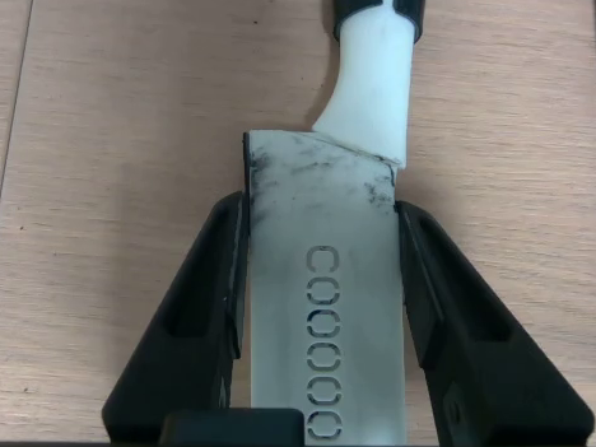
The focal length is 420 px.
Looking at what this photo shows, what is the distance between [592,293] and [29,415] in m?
0.20

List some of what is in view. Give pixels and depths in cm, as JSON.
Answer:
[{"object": "kitchen knife", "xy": [324, 329], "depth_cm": 12.0}]

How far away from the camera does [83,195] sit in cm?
14.2

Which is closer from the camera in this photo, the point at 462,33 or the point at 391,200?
the point at 391,200

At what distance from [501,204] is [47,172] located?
164mm

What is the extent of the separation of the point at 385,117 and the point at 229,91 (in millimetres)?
58

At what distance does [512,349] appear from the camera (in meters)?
0.08

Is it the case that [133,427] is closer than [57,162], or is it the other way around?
[133,427]

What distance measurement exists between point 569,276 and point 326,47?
125 millimetres

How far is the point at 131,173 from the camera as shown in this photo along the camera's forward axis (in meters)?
0.14

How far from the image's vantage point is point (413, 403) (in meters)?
0.13

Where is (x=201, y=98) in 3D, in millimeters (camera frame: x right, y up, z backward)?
(-35, 46, -152)

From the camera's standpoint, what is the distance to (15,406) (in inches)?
5.08

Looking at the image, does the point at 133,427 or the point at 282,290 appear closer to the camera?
the point at 133,427

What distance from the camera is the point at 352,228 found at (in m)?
0.13

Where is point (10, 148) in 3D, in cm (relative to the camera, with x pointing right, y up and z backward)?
(-10.0, 2.6, -14.2)

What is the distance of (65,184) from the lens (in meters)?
0.14

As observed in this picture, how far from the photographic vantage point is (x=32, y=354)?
0.13m
